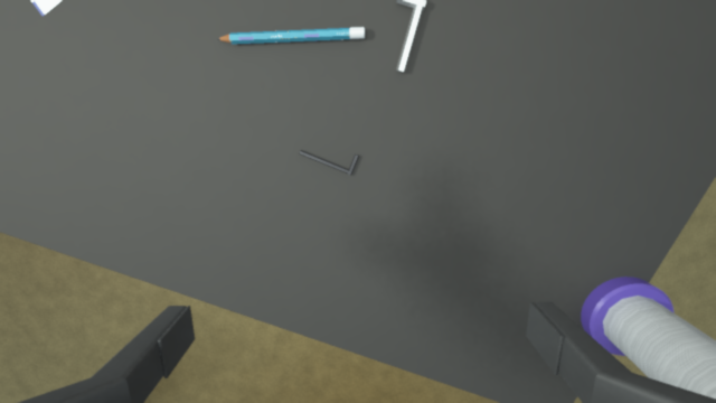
<question>For this image, is the hex key seen at 331,163 less than 900 mm away from the camera?</question>
<answer>yes</answer>
<question>the depth at the pencil seen at 294,36, in mm?</question>
<answer>342 mm</answer>
<question>Please compute the straight-line distance between the hex key seen at 331,163 and the pencil seen at 294,36. (Unit: mm)</question>
<answer>129 mm</answer>
<question>Order the point at 703,271 and the point at 660,31 by distance to the camera: which is closest?</question>
<answer>the point at 660,31</answer>
<question>Compare the point at 366,380 with the point at 231,94: which one is closer to the camera?</question>
<answer>the point at 231,94</answer>
<question>farther from camera: the point at 397,66 or the point at 356,390?</question>
<answer>the point at 356,390</answer>
<question>Is the camera more than 560 mm away from the point at 125,223?</question>
<answer>no</answer>
<question>what is distance between the point at 356,390 and the point at 231,94
(Unit: mm)</question>
<answer>1406 mm</answer>
